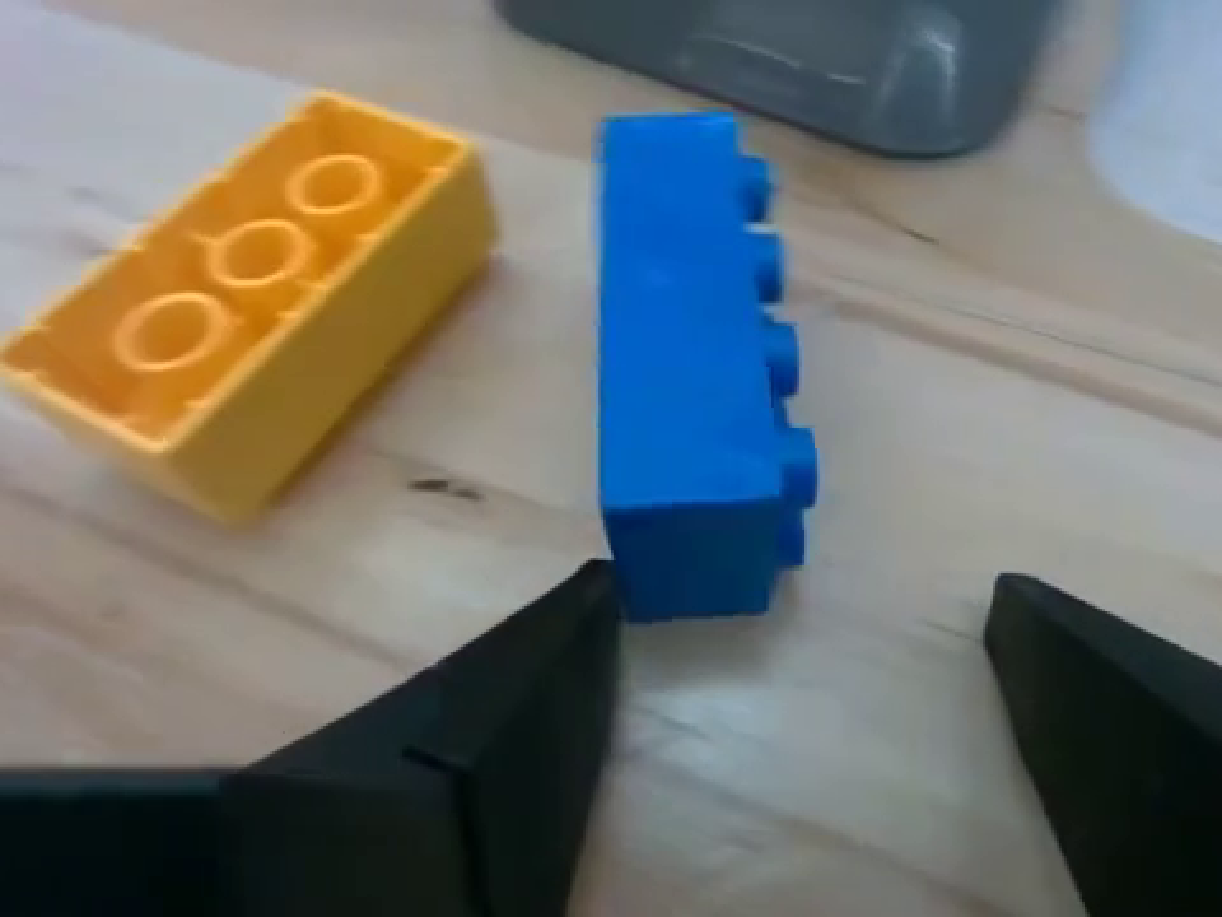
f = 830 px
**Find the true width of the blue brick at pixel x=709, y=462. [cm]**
2.1 centimetres

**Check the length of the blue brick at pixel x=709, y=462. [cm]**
6.2 centimetres

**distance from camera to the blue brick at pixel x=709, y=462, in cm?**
7.8 centimetres

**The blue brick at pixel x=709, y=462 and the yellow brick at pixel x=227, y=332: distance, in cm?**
5.8 centimetres

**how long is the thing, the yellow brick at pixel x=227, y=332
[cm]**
5.3 centimetres

